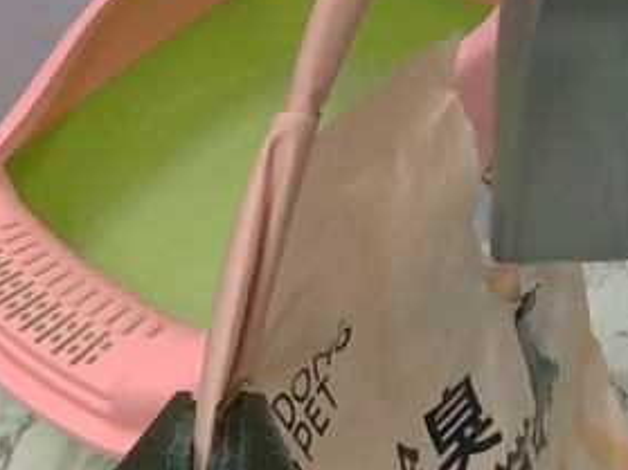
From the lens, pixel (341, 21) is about 15.2 cm away.
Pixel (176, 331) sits 40.1 cm from the camera.
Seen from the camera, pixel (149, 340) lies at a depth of 39.8 cm.
